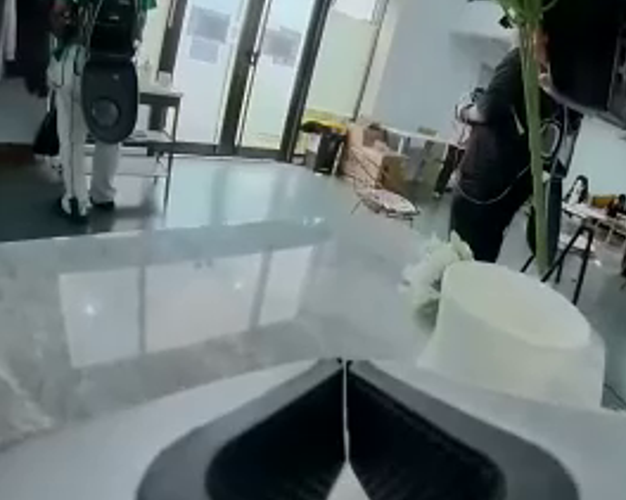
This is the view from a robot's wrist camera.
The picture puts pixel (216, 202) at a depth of 2.7 metres.
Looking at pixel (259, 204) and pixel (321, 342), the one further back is pixel (259, 204).
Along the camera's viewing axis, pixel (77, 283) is 0.4 metres out.
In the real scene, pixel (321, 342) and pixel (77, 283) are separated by 0.3 metres, point to point.
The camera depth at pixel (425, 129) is 4.8 metres.
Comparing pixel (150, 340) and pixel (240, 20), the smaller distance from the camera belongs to pixel (150, 340).
